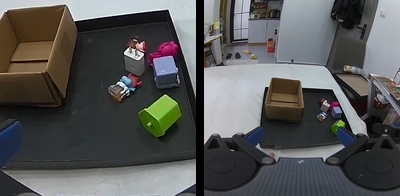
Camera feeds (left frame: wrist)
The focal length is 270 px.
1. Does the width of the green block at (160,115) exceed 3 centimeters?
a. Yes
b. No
a
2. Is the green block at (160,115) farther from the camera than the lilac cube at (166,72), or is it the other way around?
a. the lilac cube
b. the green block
a
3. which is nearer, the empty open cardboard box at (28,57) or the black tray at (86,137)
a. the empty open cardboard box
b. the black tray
b
